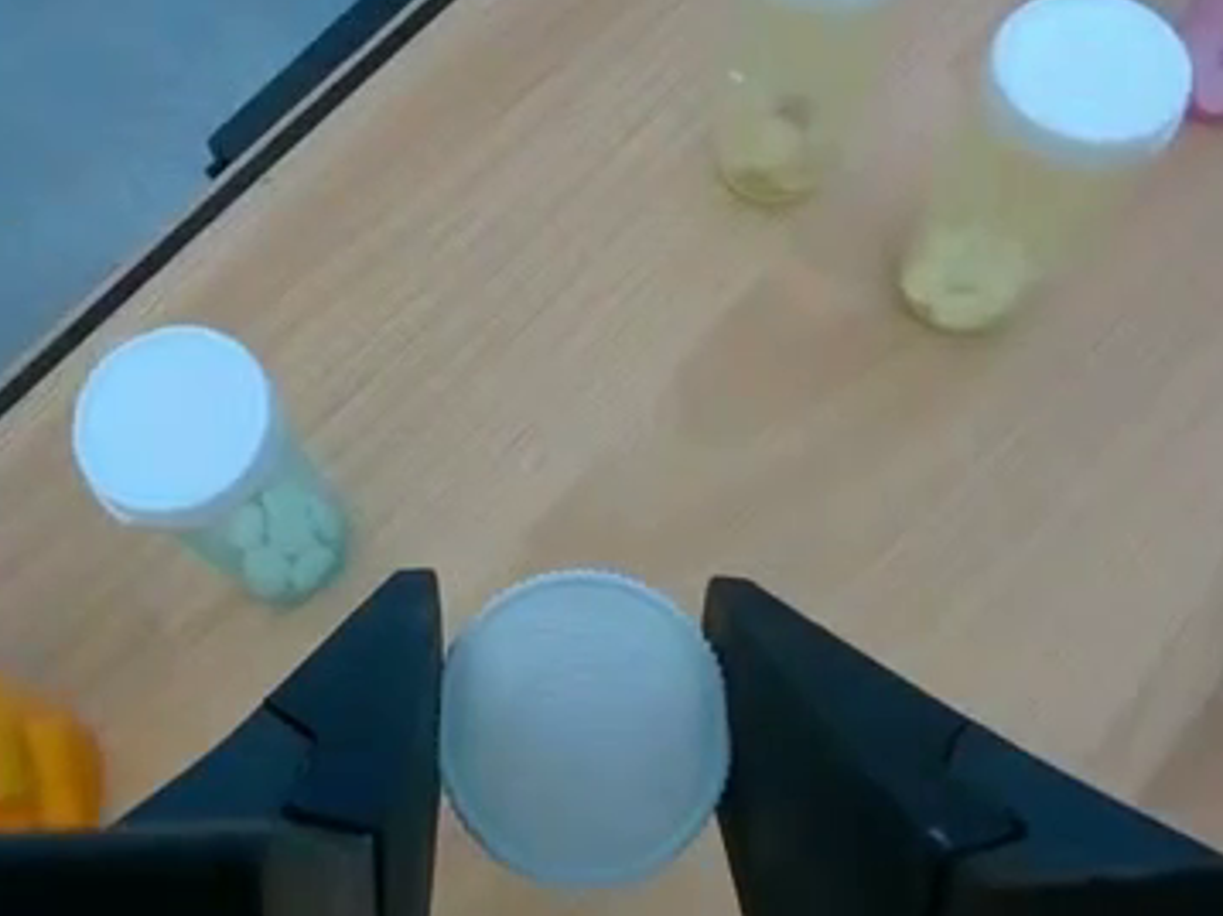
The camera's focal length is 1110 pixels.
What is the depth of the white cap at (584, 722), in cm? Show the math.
Physical size: about 2.7 cm
Edges: (584, 569), (584, 886)
Size in pixels = 886 - 569 = 317 px
Distance from the camera = focal length * physical size / size in pixels = 1110 * 2.7 / 317 = 9.5 cm
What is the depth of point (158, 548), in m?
0.20
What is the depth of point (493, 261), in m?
0.22
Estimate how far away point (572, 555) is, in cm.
19.6
